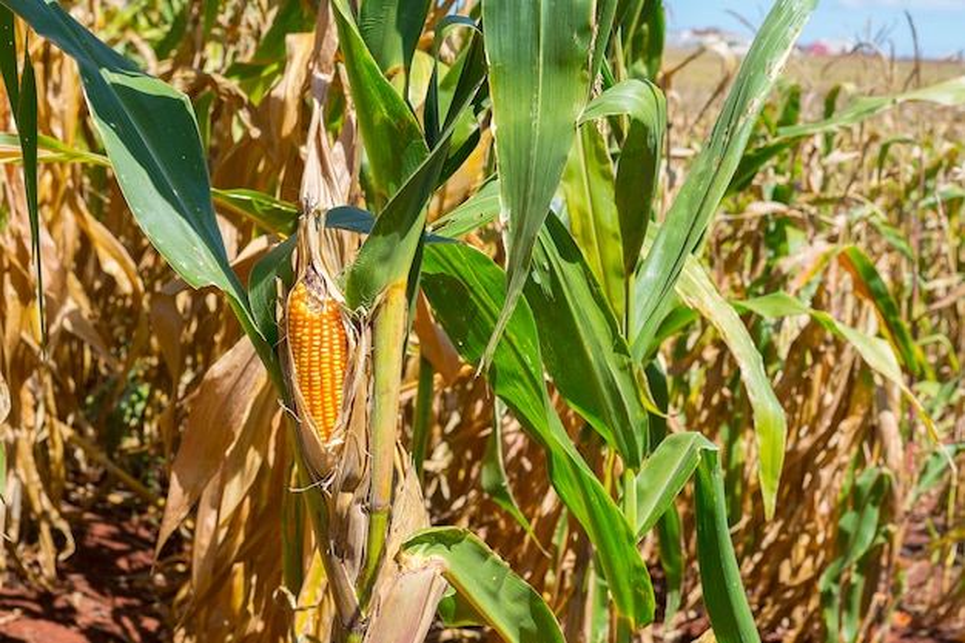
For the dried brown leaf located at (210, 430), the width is 0.05m.
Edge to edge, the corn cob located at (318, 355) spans 0.04m.
